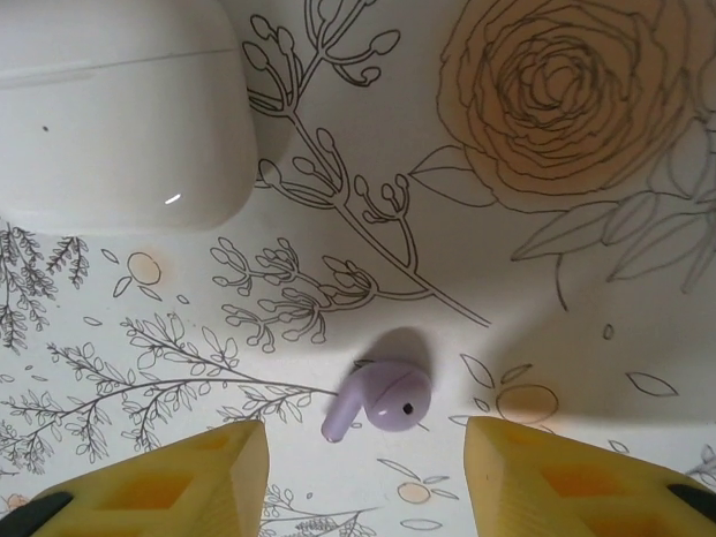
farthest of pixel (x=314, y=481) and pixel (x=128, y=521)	Pixel (x=314, y=481)
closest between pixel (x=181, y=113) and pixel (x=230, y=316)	Pixel (x=181, y=113)
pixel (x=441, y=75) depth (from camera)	74 mm
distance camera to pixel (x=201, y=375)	120 mm
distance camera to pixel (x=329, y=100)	81 mm
